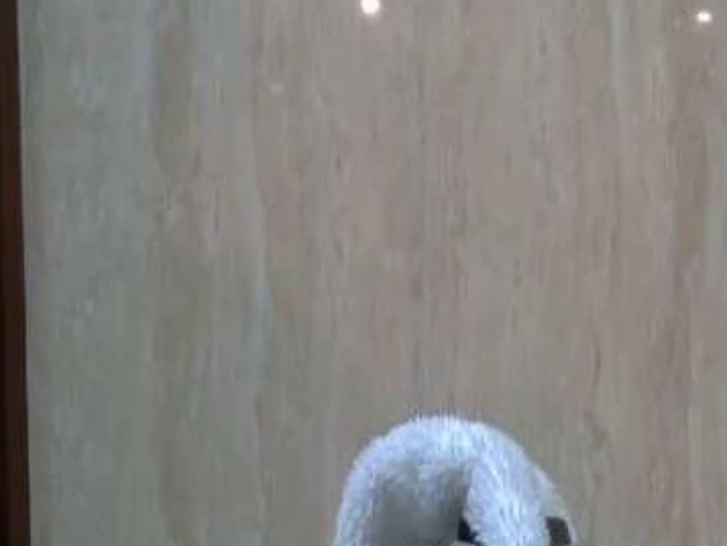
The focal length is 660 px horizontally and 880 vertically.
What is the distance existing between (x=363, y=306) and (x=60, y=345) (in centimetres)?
18.2

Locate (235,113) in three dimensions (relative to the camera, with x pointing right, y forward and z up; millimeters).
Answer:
(-75, 424, 72)

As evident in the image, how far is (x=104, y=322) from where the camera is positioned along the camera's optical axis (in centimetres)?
42.8

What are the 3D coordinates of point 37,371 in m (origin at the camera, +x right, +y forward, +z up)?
(-0.192, 0.430, -0.046)

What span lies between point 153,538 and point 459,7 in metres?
0.310

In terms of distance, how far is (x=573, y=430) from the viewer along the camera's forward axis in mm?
398

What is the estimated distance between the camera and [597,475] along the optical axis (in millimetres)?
396

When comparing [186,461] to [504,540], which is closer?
[504,540]

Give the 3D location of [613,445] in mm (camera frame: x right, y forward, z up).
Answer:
(159, 395, -82)

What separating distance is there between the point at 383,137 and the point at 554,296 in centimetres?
13.0

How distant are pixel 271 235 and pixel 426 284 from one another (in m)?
0.097

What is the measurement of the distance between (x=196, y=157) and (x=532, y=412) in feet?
0.779

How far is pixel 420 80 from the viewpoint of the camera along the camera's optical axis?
41.4cm

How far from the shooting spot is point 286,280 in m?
0.418

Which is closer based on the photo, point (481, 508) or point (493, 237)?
point (481, 508)

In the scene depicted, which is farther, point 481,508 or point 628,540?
point 628,540

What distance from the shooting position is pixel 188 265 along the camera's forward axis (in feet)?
1.391

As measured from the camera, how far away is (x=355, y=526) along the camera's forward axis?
0.592 ft

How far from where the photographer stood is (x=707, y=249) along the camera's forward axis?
39.3 centimetres

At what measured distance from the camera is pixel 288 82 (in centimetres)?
42.1

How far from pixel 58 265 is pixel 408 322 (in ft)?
0.693
